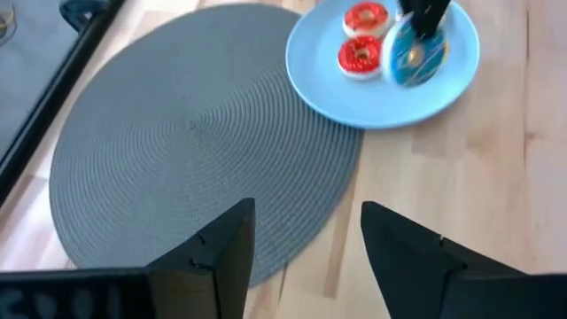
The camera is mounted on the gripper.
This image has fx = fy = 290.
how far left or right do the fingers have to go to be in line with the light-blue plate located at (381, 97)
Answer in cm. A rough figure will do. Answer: Maybe 8 cm to the right.
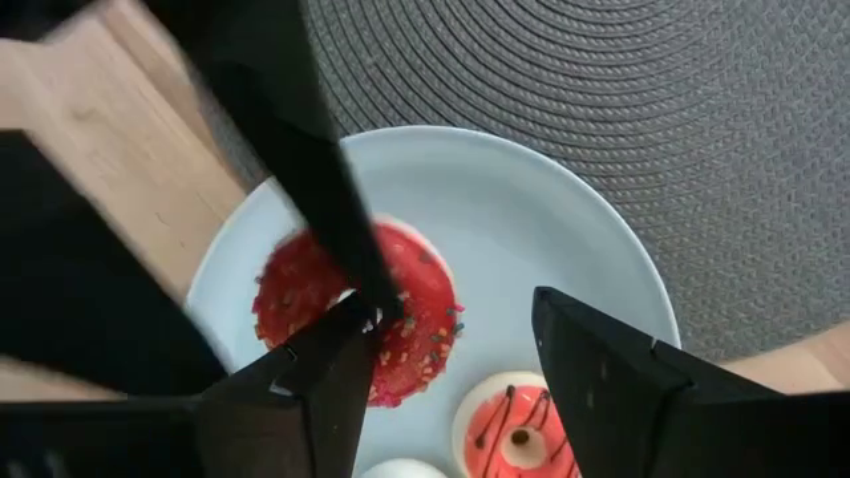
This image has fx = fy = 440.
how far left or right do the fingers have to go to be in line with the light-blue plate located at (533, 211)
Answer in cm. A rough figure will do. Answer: Maybe 3 cm to the right.
